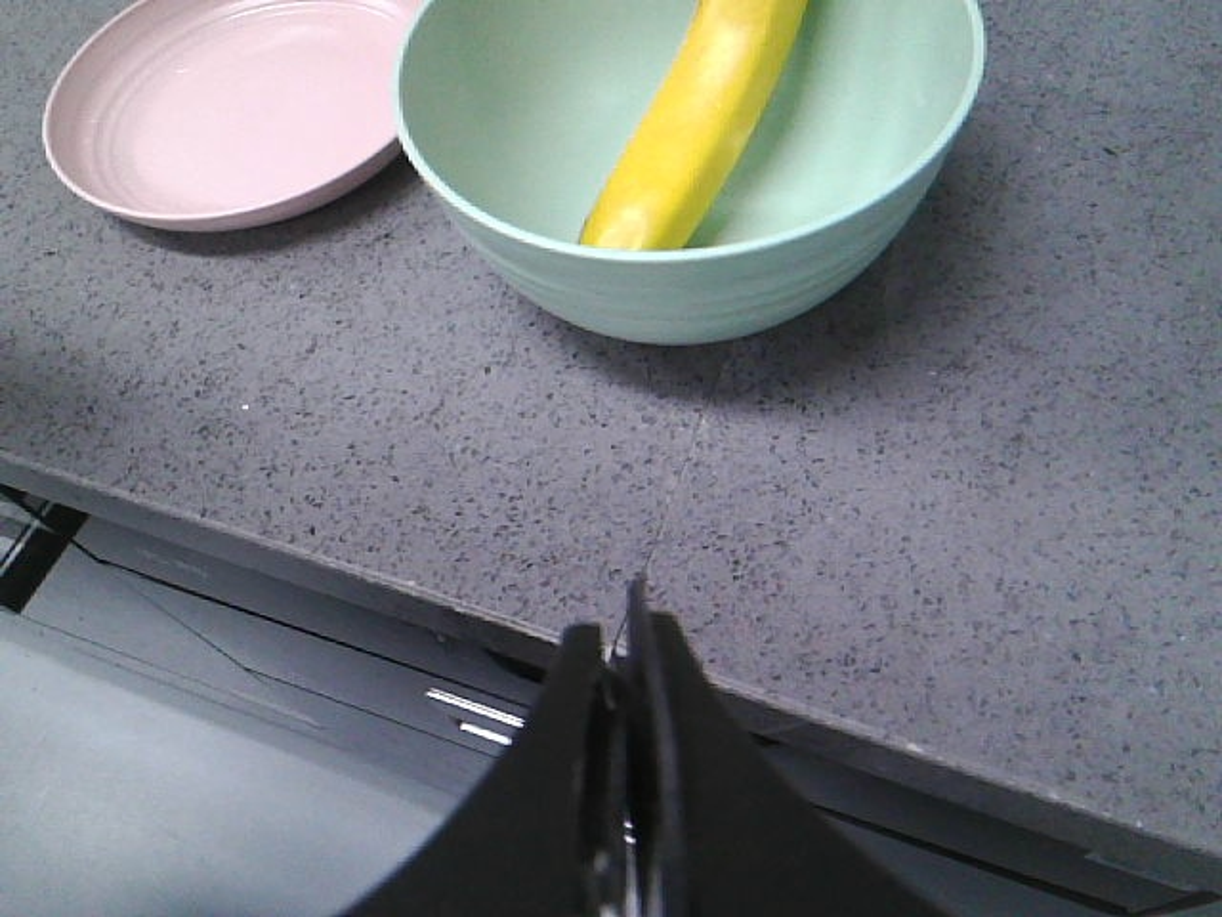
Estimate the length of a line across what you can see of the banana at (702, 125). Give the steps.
Real size ≈ 3.8 cm
Edge pixels: (653, 101), (743, 146)
Size in the image = √((743 − 653)² + (146 − 101)²) = 101 px
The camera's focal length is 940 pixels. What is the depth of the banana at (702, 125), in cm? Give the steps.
Depth = focal length × real size ÷ size in the image = 940 × 3.8 ÷ 101 = 35.4 cm
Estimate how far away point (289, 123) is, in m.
0.453
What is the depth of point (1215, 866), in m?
0.261
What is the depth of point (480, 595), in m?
0.321
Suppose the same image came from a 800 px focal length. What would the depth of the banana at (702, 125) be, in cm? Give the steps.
Depth = focal length × real size ÷ size in the image = 800 × 3.8 ÷ 101 = 30.1 cm
